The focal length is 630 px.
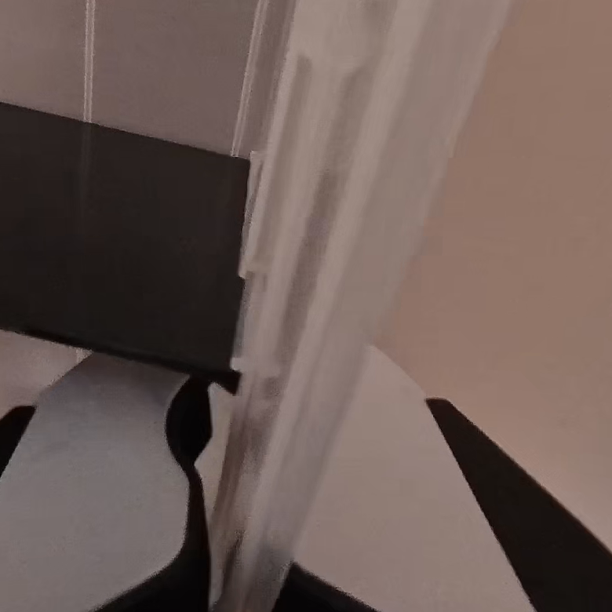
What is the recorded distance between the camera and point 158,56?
0.136 m

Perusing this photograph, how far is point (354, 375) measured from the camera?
59mm

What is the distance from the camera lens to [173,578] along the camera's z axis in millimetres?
67

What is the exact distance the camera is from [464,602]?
0.224 ft

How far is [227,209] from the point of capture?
0.403ft

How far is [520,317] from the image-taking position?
171 millimetres

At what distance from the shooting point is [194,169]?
13.4 cm

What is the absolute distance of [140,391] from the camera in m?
0.096
